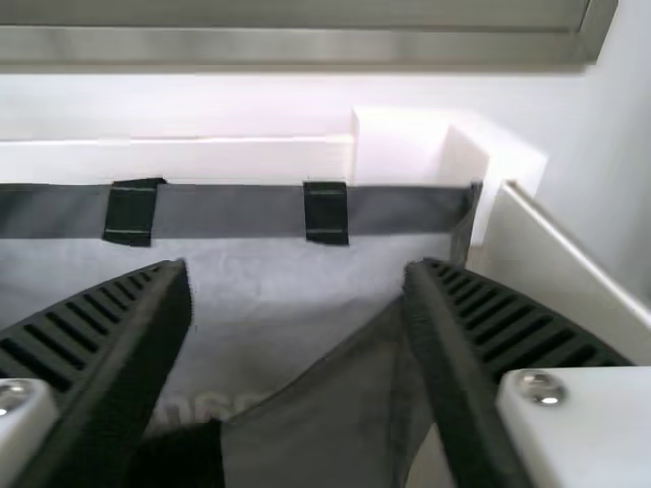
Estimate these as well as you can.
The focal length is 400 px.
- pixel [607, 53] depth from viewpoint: 18.5 inches.
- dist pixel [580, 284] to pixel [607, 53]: 17.5 inches.
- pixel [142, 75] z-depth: 15.9 inches.
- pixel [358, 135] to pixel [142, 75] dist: 10.5 inches.
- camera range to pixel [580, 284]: 6.8 inches.
